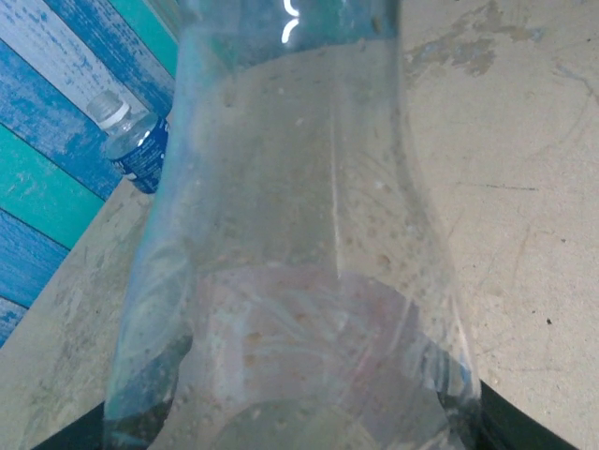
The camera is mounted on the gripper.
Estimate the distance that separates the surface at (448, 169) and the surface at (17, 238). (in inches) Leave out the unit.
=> 21.7
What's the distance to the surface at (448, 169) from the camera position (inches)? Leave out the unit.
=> 11.2
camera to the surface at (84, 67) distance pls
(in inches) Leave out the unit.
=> 22.9
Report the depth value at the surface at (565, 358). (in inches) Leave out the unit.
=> 7.0
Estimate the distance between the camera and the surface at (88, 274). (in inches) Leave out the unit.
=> 18.3
